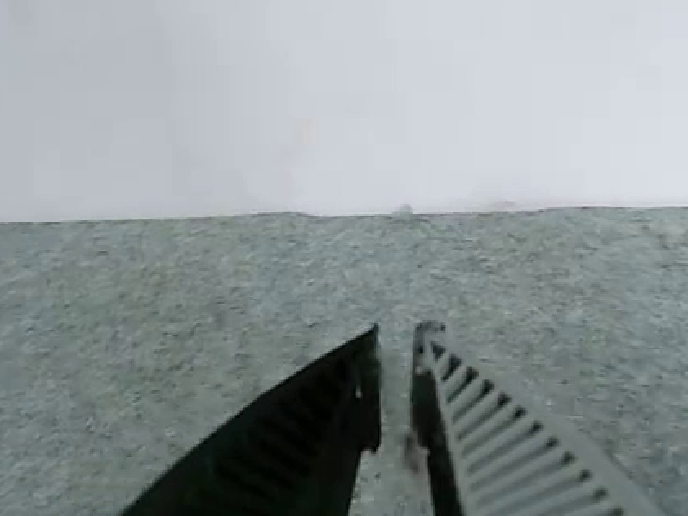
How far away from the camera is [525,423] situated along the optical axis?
10.3 cm

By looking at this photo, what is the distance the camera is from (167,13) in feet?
1.373

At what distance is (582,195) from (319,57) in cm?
18.2

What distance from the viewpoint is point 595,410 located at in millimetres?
294

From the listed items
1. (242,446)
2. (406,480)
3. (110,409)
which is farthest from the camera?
(110,409)

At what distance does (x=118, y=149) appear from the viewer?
0.463 metres

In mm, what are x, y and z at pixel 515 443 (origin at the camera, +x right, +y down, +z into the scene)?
(24, 25, 100)

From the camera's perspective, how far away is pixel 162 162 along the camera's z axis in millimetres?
466

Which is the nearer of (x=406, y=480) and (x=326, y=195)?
(x=406, y=480)

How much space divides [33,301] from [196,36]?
0.169 metres

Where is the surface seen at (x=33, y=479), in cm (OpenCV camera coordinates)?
(-11.7, 8.3, 29.0)

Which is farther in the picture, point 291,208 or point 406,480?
point 291,208

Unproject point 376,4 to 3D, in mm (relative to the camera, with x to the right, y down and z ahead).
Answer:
(18, -140, 406)

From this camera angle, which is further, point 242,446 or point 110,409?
point 110,409

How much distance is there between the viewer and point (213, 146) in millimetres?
457

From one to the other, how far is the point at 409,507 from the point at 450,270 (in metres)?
0.156

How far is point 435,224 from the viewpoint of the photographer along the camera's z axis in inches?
17.08

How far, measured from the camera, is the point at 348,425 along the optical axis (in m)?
0.115

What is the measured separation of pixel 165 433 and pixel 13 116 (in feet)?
0.823

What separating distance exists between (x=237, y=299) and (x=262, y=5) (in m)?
0.164

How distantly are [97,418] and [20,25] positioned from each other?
0.790 feet

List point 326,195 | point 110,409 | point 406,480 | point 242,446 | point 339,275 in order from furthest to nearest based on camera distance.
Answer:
1. point 326,195
2. point 339,275
3. point 110,409
4. point 406,480
5. point 242,446

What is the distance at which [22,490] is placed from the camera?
0.286m
